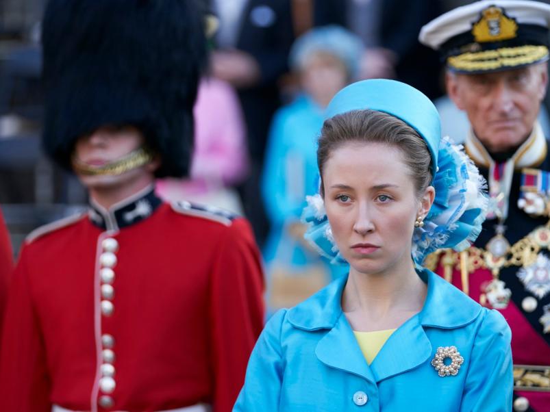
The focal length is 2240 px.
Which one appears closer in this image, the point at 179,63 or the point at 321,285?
the point at 179,63

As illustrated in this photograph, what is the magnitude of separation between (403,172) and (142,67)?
9.23ft

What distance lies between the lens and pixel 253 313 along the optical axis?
8.04m

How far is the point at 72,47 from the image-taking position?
860 cm

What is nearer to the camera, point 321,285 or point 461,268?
point 461,268

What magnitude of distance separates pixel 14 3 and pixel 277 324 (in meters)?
11.6

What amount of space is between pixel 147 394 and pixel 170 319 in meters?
0.28

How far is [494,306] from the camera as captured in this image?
24.5 ft

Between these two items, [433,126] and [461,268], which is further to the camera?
[461,268]

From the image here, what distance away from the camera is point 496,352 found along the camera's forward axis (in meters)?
5.85

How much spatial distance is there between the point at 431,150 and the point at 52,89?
3.00 m

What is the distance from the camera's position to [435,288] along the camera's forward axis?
20.3 ft

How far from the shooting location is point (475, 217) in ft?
21.3

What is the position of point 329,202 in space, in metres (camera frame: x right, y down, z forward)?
(0.15, -0.01, 6.01)

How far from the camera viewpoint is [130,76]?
28.0 feet

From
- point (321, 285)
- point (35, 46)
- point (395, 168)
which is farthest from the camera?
point (35, 46)

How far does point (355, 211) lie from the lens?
19.3 ft

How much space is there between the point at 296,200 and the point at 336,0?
198 cm

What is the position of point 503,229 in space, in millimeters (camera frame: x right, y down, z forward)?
(780, 81, 7665)

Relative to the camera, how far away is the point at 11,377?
811cm

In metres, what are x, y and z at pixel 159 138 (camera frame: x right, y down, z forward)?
(-0.43, -0.25, 8.41)

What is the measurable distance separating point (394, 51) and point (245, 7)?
55.4 inches

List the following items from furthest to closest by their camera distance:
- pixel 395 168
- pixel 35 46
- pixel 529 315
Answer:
1. pixel 35 46
2. pixel 529 315
3. pixel 395 168
